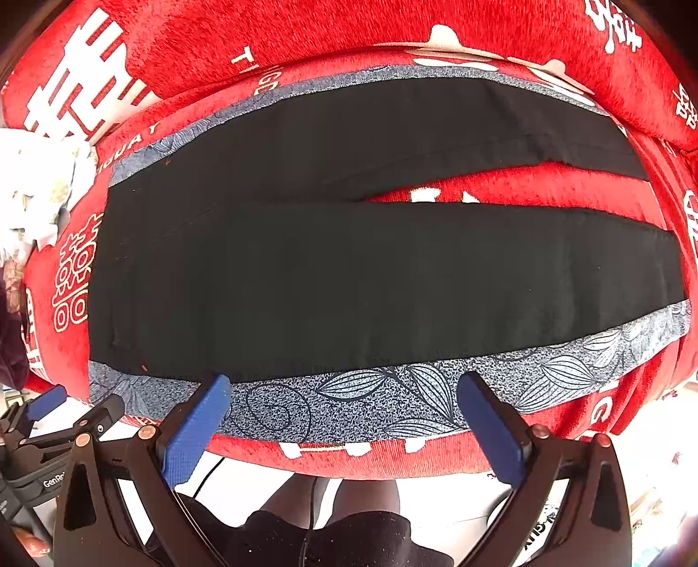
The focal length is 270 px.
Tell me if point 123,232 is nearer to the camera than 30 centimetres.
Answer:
yes
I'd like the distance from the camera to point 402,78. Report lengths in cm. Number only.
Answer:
14.9
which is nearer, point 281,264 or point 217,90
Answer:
point 281,264
